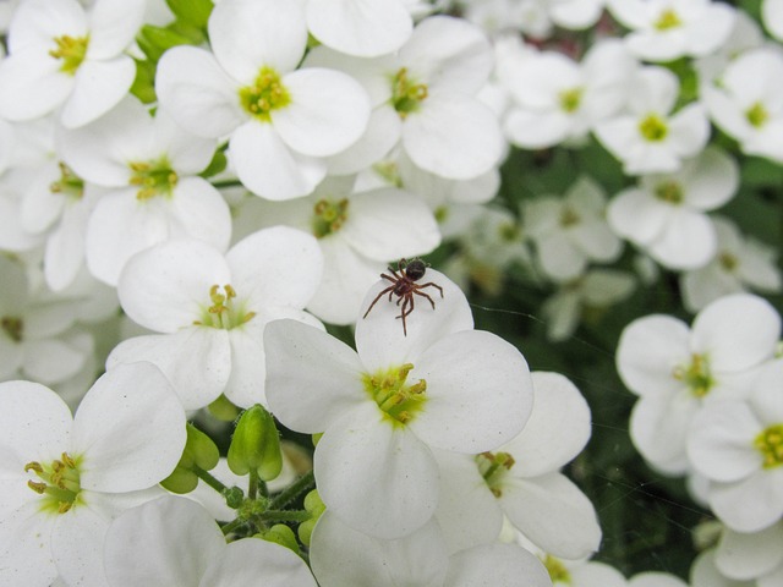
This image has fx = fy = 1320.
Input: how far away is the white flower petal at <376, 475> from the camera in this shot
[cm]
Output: 8.6 centimetres
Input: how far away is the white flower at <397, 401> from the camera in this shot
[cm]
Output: 8.8 centimetres
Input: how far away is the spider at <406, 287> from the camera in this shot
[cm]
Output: 9.0 centimetres
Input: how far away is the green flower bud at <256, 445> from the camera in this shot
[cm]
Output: 9.3 centimetres
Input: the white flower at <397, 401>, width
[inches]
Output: 0.6 inches
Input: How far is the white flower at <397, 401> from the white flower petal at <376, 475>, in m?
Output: 0.006 metres
